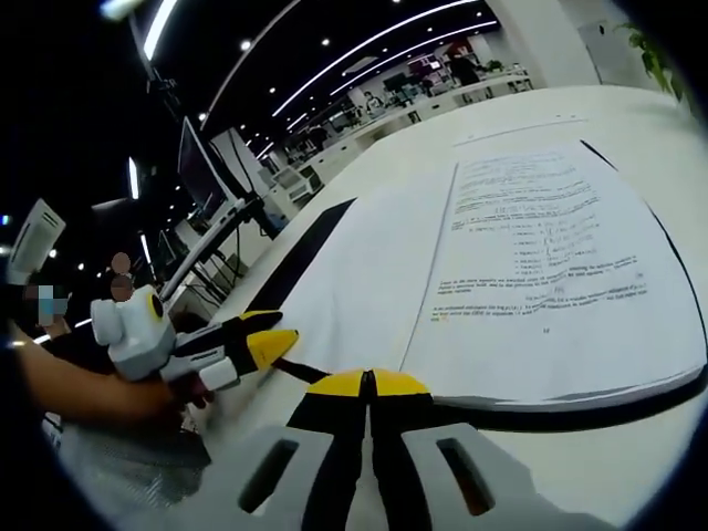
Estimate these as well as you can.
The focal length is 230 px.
The range from the camera to point <476, 289> is 12.5 centimetres.
From where the picture was taken, point <322, 160> is about 263.3 centimetres away.
The camera depth at point <394, 91> is 437.0 centimetres.
